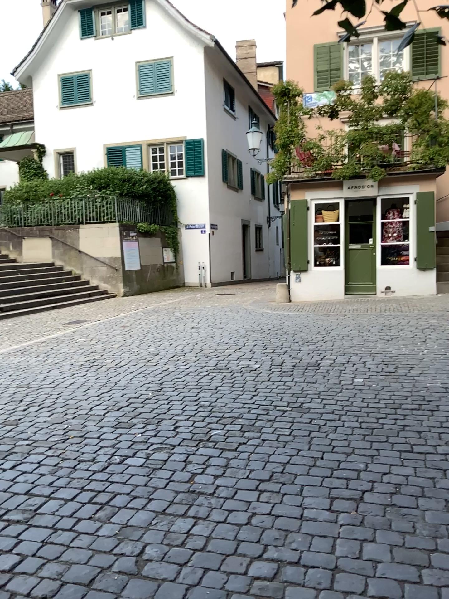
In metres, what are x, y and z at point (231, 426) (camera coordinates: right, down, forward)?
(0.05, 1.04, 4.02)

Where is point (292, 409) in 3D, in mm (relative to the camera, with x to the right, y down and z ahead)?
(583, 974, 4332)

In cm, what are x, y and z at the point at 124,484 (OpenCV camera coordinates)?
(-64, 118, 313)

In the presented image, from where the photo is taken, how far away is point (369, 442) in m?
3.56

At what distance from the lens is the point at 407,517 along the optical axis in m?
2.61

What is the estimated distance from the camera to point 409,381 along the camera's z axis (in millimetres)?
4910

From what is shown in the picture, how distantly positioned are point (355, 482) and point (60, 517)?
5.67 feet

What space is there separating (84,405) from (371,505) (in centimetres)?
291

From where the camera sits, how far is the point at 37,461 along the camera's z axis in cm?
356

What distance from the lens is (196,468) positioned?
3309mm

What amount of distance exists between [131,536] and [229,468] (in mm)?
886

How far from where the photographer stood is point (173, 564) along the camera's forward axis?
2.33m

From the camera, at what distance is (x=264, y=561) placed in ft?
7.59

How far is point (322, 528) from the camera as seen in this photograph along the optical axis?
2547mm

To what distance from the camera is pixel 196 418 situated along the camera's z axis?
4223 mm
